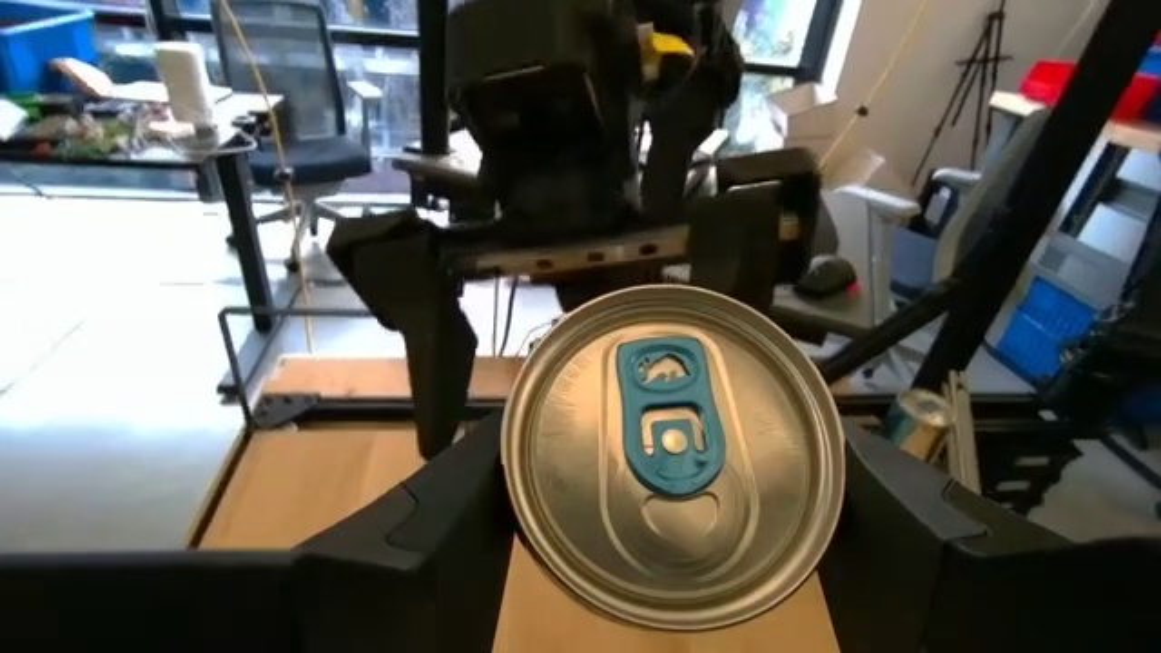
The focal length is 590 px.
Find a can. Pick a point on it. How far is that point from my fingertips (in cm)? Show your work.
Where the fingertips would meet: at (640, 435), depth ~ 11.0 cm
Can: at (672, 454), depth ~ 8.3 cm
Forward = object depth - fingertip depth = 8.3 - 11.0 = -2.7 cm
Right of the fingertips ~ 0.2 cm
Down from the fingertips ~ -0.2 cm
Distance = sqrt(forward**2 + right**2 + down**2) = sqrt((-2.7)**2 + 0.2**2 + (-0.2)**2) = 2.7 cm
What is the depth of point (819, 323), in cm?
80.5
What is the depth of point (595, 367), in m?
0.090
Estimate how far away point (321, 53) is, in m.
2.726
